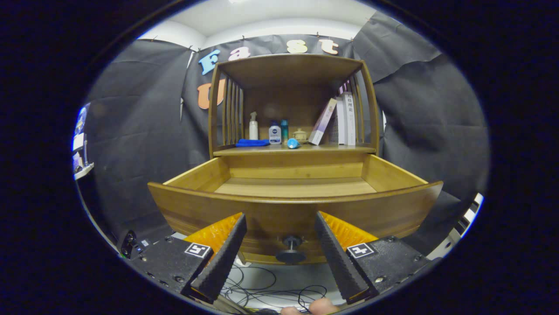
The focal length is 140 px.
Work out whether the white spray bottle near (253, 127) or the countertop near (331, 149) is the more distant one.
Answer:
the white spray bottle
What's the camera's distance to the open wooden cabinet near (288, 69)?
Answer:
18.7 inches
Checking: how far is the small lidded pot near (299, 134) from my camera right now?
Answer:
25.6 inches
